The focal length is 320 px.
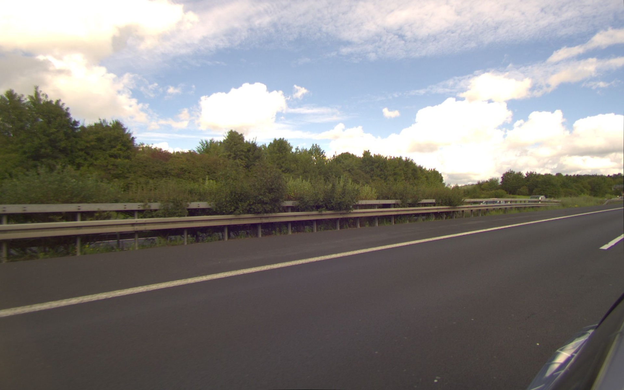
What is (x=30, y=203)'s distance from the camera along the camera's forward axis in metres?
7.77

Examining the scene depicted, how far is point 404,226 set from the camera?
14021 mm

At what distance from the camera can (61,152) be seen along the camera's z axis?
93.1 feet

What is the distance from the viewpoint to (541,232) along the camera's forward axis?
11983 mm

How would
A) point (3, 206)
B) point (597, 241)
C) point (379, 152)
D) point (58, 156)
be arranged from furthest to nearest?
1. point (379, 152)
2. point (58, 156)
3. point (597, 241)
4. point (3, 206)

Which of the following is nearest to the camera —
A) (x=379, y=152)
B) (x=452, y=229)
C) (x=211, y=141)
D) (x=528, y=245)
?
(x=528, y=245)

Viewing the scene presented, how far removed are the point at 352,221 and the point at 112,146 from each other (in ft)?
88.4

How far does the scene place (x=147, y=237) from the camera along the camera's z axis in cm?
1099

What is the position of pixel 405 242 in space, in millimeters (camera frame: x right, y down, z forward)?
(2904, 1461, 9553)

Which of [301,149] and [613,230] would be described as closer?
[613,230]

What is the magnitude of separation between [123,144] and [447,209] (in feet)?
99.8

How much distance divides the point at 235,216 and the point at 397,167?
68.3m

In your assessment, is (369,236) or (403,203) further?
(403,203)

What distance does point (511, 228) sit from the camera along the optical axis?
1349 centimetres

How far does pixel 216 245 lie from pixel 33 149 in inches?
1046

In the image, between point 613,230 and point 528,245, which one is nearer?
point 528,245

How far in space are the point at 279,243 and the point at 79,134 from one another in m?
30.2

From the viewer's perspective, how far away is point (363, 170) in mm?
67403

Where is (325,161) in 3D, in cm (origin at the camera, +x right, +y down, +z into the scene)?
(286, -476, 5345)

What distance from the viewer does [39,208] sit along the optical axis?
24.4 feet

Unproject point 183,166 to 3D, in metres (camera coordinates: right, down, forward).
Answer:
(-13.43, -2.60, 34.73)

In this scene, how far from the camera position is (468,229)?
42.8 feet

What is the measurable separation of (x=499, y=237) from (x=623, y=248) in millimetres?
2980
